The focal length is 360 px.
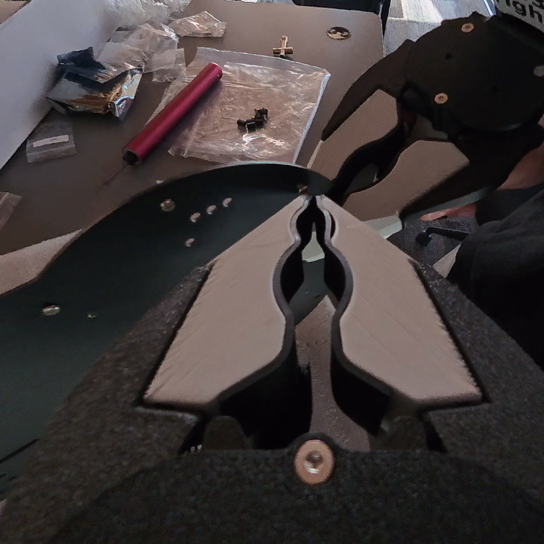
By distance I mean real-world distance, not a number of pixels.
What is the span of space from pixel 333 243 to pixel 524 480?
6.7cm

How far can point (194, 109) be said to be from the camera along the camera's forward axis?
391 mm

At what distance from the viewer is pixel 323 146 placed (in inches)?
6.85

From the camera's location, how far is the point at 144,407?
0.070 meters

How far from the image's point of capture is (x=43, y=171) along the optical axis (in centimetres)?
35.6

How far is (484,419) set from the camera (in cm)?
5.9

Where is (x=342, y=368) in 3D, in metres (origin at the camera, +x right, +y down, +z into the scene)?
(0.015, 0.019, 0.073)

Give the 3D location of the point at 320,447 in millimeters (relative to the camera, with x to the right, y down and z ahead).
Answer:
(8, 26, 57)

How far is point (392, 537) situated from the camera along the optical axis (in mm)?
47

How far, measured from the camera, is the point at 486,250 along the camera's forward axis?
1.189 feet

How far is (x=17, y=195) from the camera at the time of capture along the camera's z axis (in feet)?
1.127

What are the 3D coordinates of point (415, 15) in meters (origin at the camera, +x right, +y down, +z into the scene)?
(1.205, -2.140, 2.582)

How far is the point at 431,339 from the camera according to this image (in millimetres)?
73

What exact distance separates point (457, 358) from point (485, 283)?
0.339 metres
